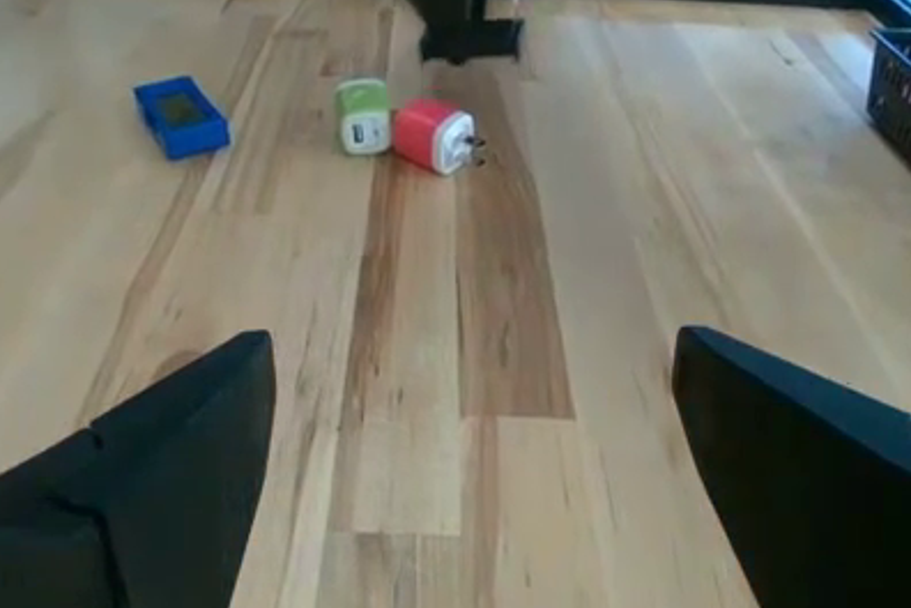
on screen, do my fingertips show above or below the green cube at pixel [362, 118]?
below

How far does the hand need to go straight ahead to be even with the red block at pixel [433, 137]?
around 0.286 metres

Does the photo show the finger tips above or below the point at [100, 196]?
below

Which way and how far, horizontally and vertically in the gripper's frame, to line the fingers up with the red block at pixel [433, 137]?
left: 0.004 metres; down: 0.037 metres

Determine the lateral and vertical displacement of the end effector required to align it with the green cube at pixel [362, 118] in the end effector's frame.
left: 0.042 metres; down: 0.030 metres

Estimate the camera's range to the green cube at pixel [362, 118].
around 0.400 metres

